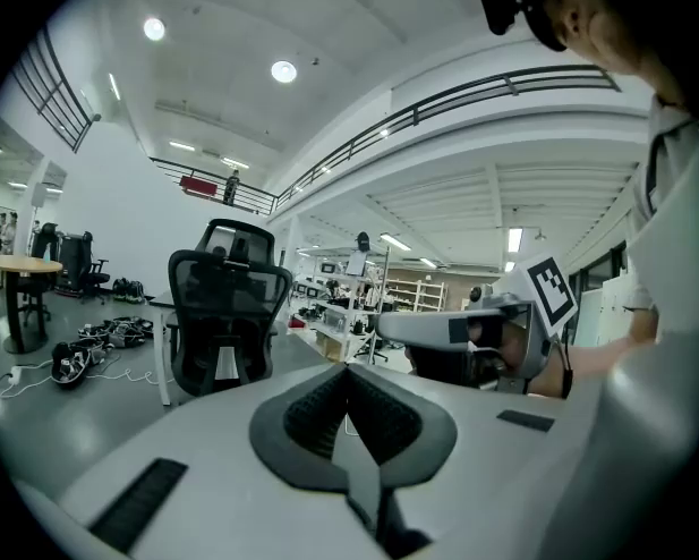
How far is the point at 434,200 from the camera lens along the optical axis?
2424 millimetres

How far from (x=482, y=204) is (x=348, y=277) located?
226.6 centimetres

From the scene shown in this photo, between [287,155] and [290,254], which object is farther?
[287,155]

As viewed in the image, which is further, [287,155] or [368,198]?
[287,155]

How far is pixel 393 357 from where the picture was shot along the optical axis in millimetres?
3271

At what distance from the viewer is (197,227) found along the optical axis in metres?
2.885

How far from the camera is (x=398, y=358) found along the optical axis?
324.0 centimetres

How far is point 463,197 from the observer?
6.865 ft

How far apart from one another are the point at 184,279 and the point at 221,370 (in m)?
0.401

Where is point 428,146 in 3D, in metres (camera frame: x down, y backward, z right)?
(-1.327, -1.373, 0.799)

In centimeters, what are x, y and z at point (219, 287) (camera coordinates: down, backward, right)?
(2.9, -57.1, -50.8)

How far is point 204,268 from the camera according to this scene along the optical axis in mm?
521

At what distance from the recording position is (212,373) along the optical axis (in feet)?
1.797

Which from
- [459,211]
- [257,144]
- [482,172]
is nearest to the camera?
[482,172]

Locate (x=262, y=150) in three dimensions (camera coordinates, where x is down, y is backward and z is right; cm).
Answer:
(-508.5, -527.7, -336.6)

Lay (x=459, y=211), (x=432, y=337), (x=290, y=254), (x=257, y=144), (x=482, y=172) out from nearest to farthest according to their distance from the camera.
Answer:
(x=432, y=337) → (x=482, y=172) → (x=459, y=211) → (x=290, y=254) → (x=257, y=144)

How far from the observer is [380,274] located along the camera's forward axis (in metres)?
2.454

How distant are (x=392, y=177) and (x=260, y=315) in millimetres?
1964

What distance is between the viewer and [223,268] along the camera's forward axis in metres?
0.558

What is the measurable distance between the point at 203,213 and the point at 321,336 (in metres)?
3.674

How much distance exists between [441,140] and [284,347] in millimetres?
3185

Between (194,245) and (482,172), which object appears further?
(194,245)

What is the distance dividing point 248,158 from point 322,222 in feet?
17.172
